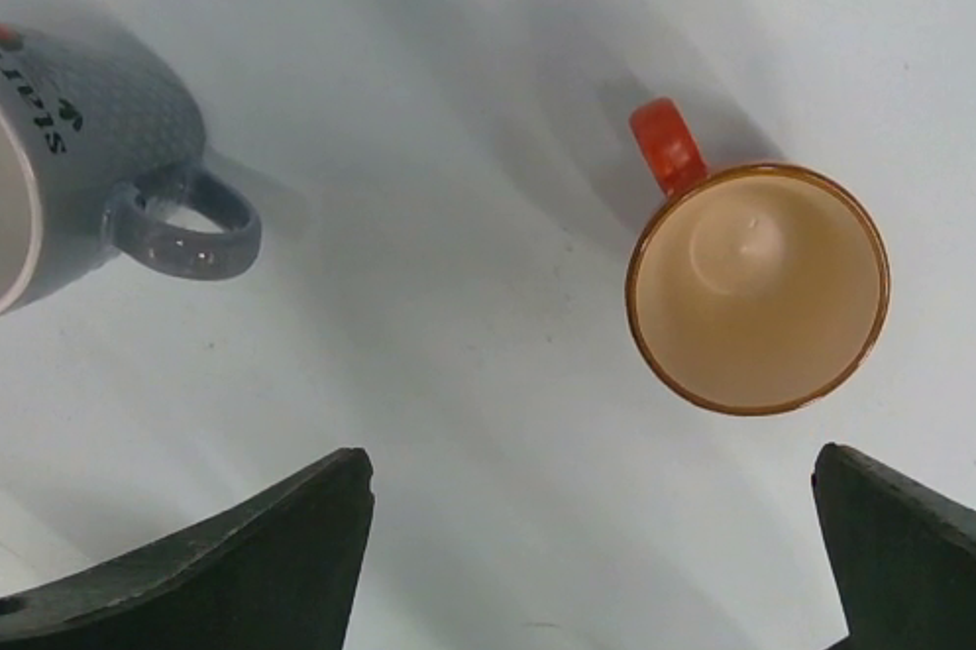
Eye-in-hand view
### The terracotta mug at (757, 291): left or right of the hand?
Right, judging by the image.

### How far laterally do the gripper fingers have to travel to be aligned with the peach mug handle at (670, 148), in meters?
0.019 meters right to line up with the peach mug handle at (670, 148).

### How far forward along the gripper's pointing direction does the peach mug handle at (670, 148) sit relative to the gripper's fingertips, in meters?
Approx. 0.077 meters.

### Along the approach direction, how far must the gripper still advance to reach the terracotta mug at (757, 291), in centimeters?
Close to 8.8 centimeters.

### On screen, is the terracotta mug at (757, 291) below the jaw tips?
No.

